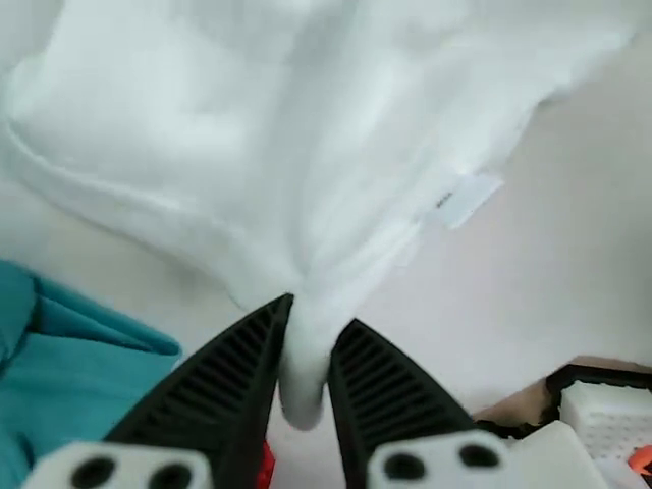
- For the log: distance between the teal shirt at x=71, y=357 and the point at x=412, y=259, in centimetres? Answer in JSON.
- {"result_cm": 12.8}
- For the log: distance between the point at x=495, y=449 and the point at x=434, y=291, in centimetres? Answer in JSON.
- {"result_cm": 11.5}
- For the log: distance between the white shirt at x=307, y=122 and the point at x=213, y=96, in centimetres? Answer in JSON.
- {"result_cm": 2.8}
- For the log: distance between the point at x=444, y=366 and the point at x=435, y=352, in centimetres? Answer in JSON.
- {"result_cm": 1.1}
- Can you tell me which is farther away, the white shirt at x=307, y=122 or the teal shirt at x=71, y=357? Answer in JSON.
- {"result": "teal shirt"}
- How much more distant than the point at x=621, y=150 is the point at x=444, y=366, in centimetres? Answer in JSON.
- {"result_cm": 4.7}
